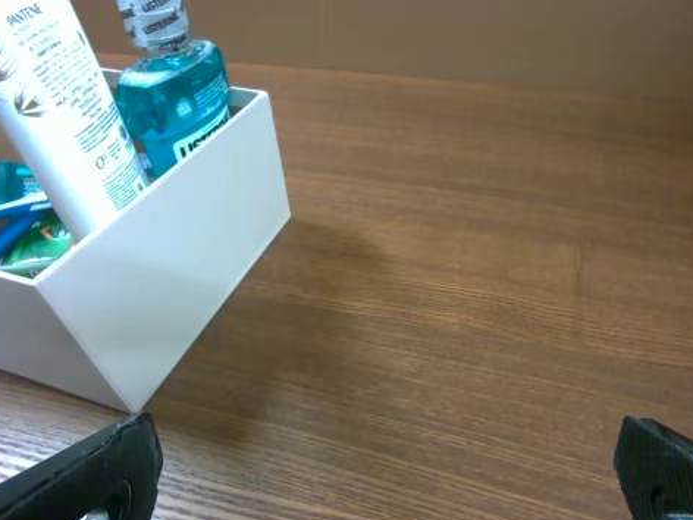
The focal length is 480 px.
- What's the fingertip-to-target distance if the target is the toothbrush near (21, 206)? Tell me briefly.
- Straight-line range from the fingertips to the toothbrush near (21, 206): 306 mm.
